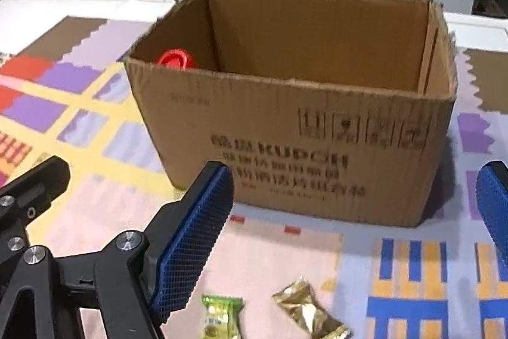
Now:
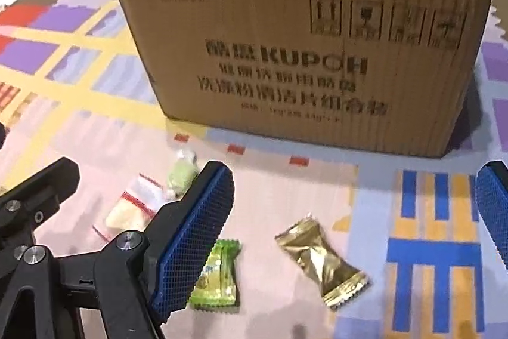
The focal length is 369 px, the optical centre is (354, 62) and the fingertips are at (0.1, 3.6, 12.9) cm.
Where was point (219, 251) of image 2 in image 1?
[226, 306]
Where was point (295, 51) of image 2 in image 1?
[287, 147]
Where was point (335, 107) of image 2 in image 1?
[322, 189]
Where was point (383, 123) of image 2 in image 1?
[363, 202]
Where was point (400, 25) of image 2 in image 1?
[374, 131]
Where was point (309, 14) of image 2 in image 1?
[298, 122]
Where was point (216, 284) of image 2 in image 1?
[224, 334]
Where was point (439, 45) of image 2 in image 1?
[408, 146]
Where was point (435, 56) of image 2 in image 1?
[405, 154]
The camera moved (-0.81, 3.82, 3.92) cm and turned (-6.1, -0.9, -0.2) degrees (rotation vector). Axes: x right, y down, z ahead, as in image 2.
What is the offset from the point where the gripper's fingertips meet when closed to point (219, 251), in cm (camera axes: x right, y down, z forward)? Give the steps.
Same point in image 1: (226, 306)
Lens distortion: too large to triangulate
Estimated depth ≈ 18.8 cm
Right of the camera ≈ -8.1 cm
Down from the camera ≈ 11.2 cm
Offset = (right, down, depth) - fingertips = (-8.1, 11.2, 18.8) - (0.1, 3.6, 12.9) = (-8.2, 7.6, 5.9) cm
If I closed now, would that point be between the fingertips? no
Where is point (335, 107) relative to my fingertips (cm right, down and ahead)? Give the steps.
Same point in image 1: (322, 189)
Lens distortion: too large to triangulate
Estimated depth ≈ 23.9 cm
Right of the camera = (x - centre x) × depth / focal length = (335 - 354) × 23.9 / 369 = -1.2 cm
Down from the camera = (y - centre y) × depth / focal length = (107 - 62) × 23.9 / 369 = 2.9 cm
Offset = (right, down, depth) - fingertips = (-1.2, 2.9, 23.9) - (0.1, 3.6, 12.9) = (-1.3, -0.7, 11.0) cm
If I closed now, would that point be between the fingertips? no
